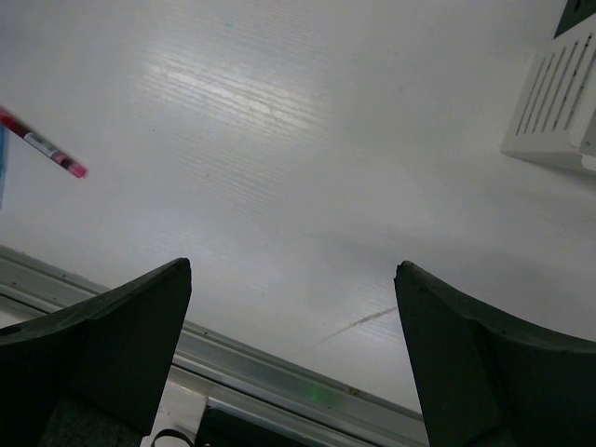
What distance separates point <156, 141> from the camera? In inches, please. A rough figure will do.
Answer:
12in
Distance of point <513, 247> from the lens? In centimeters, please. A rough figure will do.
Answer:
28cm
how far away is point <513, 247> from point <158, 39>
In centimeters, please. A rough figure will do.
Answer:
32cm
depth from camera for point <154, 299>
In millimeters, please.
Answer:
114mm
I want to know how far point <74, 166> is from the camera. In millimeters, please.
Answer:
322mm
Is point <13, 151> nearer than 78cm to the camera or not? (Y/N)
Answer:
Y
